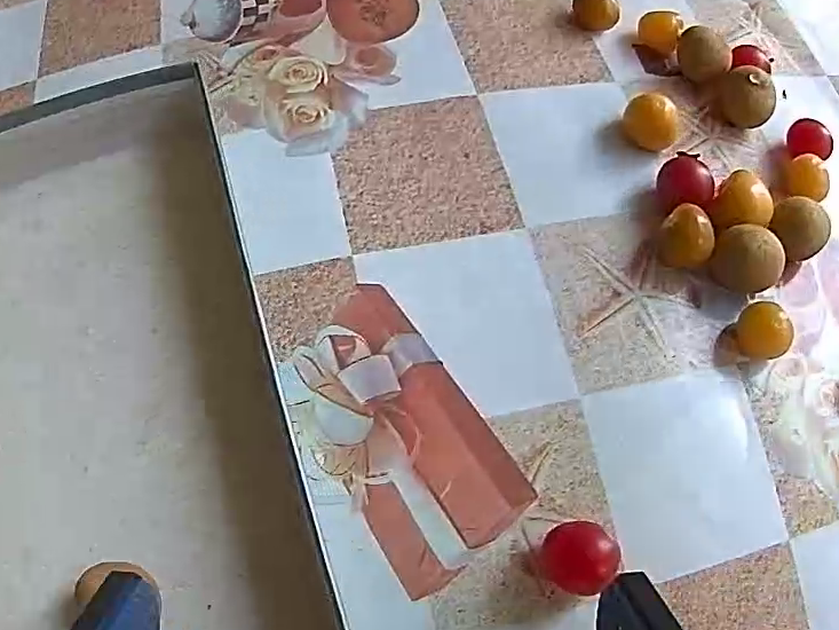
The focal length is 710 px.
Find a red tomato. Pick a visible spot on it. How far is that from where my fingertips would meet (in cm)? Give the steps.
Where the fingertips would meet: pixel (374, 577), depth ~ 13.1 cm
Red tomato: pixel (576, 554), depth ~ 19.8 cm
Forward = object depth - fingertip depth = 19.8 - 13.1 = 6.7 cm
Right of the fingertips ~ 5.9 cm
Down from the fingertips ~ 1.3 cm
Straight-line distance = sqrt(forward**2 + right**2 + down**2) = sqrt(6.7**2 + 5.9**2 + 1.3**2) = 9.0 cm
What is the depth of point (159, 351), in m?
0.230
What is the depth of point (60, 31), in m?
0.290
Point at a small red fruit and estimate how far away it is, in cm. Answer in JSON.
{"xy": [685, 182], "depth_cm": 23.6}
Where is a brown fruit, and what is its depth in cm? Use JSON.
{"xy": [748, 260], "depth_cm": 22.3}
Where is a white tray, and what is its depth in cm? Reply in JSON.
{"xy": [4, 359], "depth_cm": 22.8}
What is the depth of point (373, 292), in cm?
24.1
